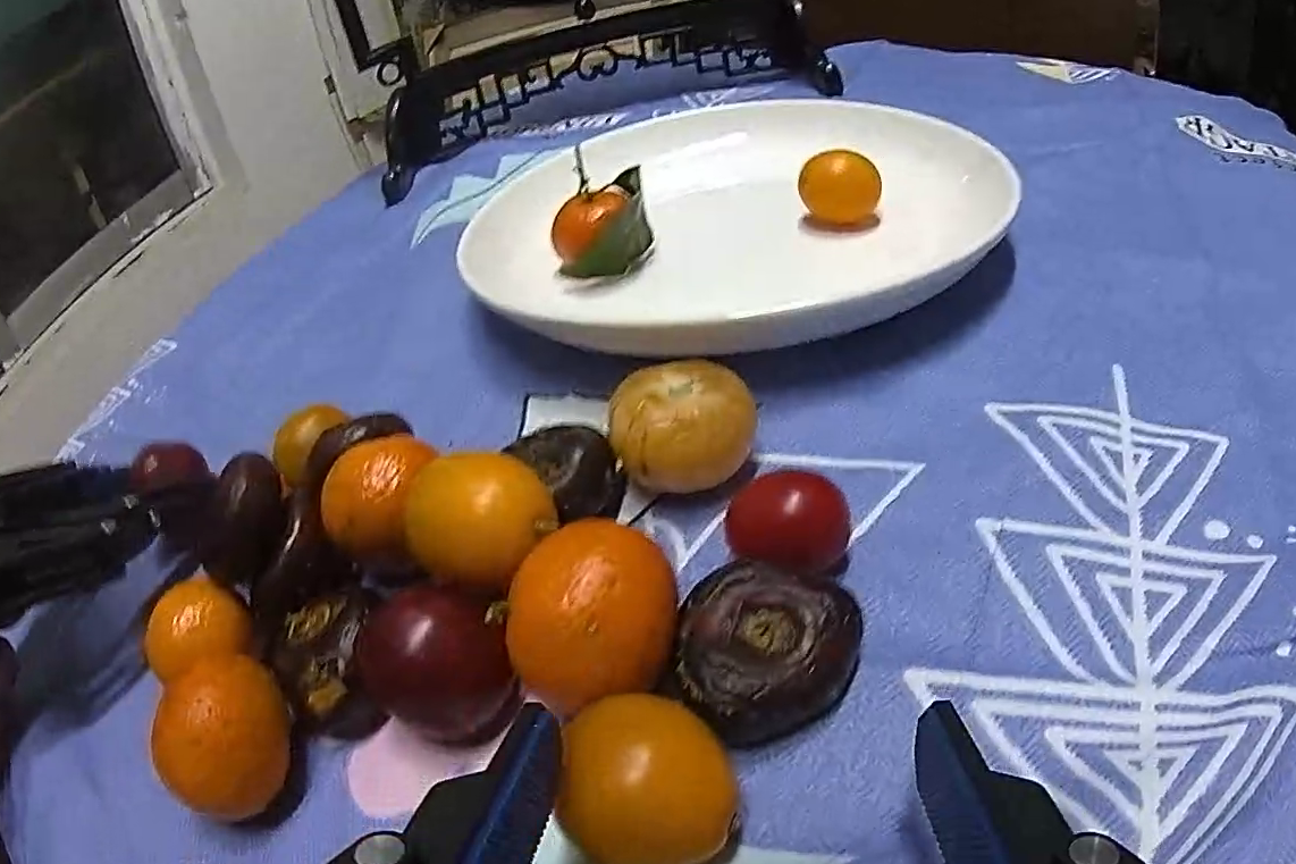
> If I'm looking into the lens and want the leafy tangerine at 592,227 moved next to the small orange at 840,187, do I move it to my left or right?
Left.
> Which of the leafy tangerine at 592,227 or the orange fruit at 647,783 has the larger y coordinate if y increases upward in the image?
The leafy tangerine.
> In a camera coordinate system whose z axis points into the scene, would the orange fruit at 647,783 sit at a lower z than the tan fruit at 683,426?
Yes.
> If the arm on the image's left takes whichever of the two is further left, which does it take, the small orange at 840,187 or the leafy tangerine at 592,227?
The leafy tangerine.
